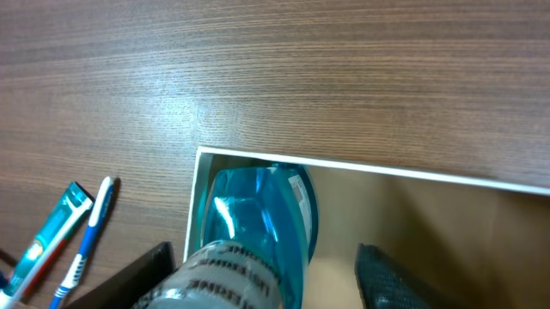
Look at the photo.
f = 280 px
remaining fingertip advance to the blue-and-white toothbrush	11 cm.
the blue-and-white toothbrush height off gripper centerline, wrist view	Down by 15 cm.
sideways offset of the blue-and-white toothbrush from fingertips	Left by 19 cm.
